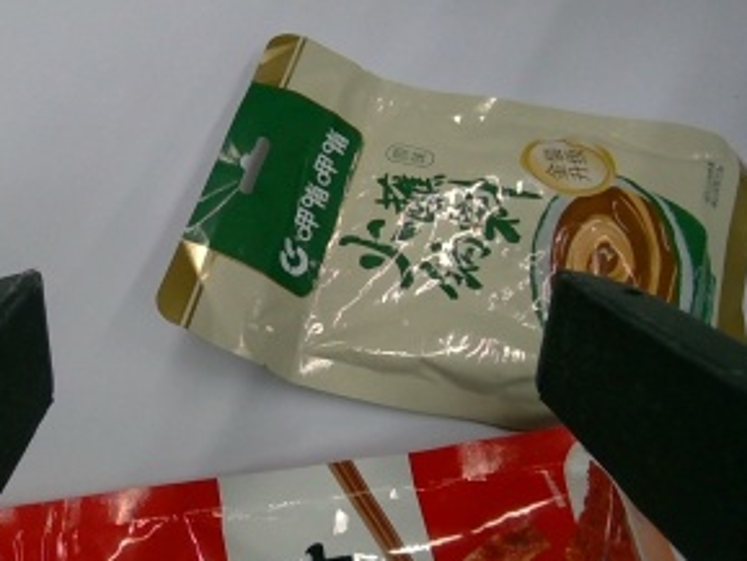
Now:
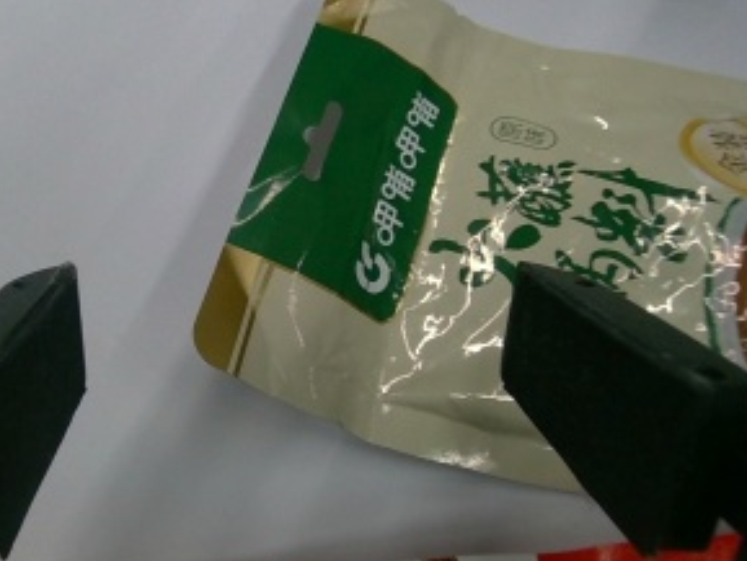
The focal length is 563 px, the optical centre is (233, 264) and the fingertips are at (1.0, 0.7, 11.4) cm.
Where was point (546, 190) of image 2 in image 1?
[424, 196]
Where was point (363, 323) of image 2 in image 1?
[286, 297]
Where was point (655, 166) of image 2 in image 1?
[502, 175]
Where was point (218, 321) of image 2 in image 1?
[174, 292]
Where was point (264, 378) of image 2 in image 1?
[209, 332]
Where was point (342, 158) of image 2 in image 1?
[270, 178]
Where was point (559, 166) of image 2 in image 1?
[434, 178]
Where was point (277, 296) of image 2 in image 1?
[220, 275]
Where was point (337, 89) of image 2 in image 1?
[266, 128]
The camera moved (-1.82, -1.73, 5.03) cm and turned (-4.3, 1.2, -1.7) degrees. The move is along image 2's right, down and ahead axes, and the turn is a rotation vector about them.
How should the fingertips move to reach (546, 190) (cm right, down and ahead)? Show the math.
Same point in image 1: (424, 196)
Lens distortion: small
Corrected for the turn = (424, 196) rotated by (4.3, -1.2, 1.7) degrees = (416, 159)
Disparity in x = 416 − 546 = -130 px
Pixels from centre = 416 − 233 = 183 px
Depth = (focal length × move right − pixels from centre × move ahead) ÷ disparity = (563 × (-1.82) − 183 × 5.03) ÷ (-130) = (-1024.66 − 920.49) ÷ (-130) = -1945.15 ÷ (-130) = 15.0 cm
Right of the camera = (x − centre x) × depth ÷ focal length = (546 − 233) × 15.0 ÷ 563 = 8.3 cm
Down from the camera = (y − centre y) × depth ÷ focal length = (190 − 264) × 15.0 ÷ 563 = -2.0 cm
Offset = (right, down, depth) − fingertips = (8.3, -2.0, 15.0) − (1.0, 0.7, 11.4) = (7.3, -2.7, 3.6) cm
Between the fingers? no
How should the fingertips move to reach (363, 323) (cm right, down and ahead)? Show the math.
Same point in image 1: (286, 297)
Lens distortion: small
Corrected for the turn = (286, 297) rotated by (4.3, -1.2, 1.7) degrees = (274, 256)
Disparity in x = 274 − 363 = -89 px
Pixels from centre = 274 − 233 = 41 px
Depth = (focal length × move right − pixels from centre × move ahead) ÷ disparity = (563 × (-1.82) − 41 × 5.03) ÷ (-89) = (-1024.66 − 206.23) ÷ (-89) = -1230.89 ÷ (-89) = 13.8 cm
Right of the camera = (x − centre x) × depth ÷ focal length = (363 − 233) × 13.8 ÷ 563 = 3.2 cm
Down from the camera = (y − centre y) × depth ÷ focal length = (323 − 264) × 13.8 ÷ 563 = 1.4 cm
Offset = (right, down, depth) − fingertips = (3.2, 1.4, 13.8) − (1.0, 0.7, 11.4) = (2.2, 0.7, 2.4) cm
Between the fingers? no
